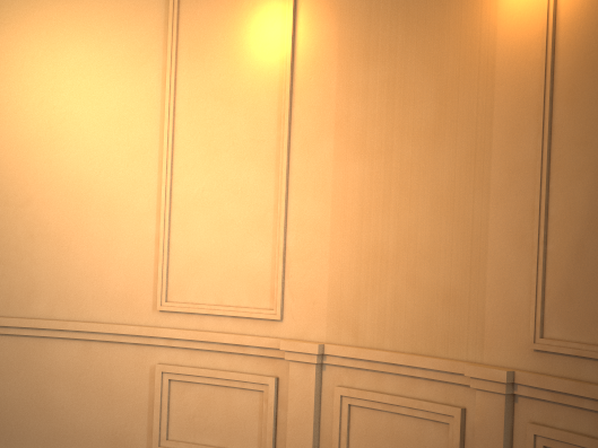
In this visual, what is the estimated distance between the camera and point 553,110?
12.0 feet

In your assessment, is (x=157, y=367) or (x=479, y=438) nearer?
(x=479, y=438)

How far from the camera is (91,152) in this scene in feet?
16.8

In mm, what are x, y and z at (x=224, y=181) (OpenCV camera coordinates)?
(-360, -206, 4818)

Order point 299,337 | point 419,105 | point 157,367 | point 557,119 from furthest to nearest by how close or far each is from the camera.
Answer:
1. point 157,367
2. point 299,337
3. point 419,105
4. point 557,119

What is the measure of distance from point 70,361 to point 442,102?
235cm

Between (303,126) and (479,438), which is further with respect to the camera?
(303,126)

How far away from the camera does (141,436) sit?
4956mm

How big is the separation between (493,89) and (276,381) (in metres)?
1.66

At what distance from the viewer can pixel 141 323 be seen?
4.98 m

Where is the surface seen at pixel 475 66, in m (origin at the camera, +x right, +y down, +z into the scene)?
(0.69, -0.62, 3.97)

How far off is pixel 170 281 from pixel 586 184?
2211 millimetres

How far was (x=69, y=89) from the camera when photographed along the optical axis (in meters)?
5.15

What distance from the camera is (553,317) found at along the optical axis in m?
3.59

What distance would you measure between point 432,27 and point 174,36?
1.42m

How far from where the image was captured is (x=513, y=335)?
374 centimetres

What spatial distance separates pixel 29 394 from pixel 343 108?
2.22 meters

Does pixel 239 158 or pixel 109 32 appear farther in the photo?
pixel 109 32

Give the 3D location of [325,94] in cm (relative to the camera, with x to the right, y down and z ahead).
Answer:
(12, -58, 453)

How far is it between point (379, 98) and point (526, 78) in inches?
29.9

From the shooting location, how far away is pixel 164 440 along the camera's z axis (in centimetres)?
489

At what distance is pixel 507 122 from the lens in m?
3.82

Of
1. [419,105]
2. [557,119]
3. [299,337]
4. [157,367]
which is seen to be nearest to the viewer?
[557,119]
